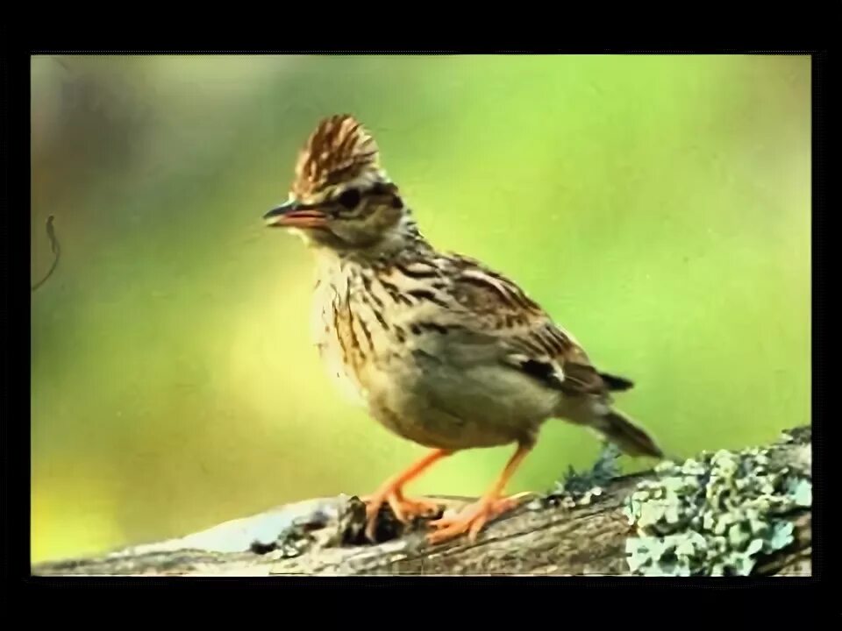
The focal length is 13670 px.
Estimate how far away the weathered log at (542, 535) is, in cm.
393.9
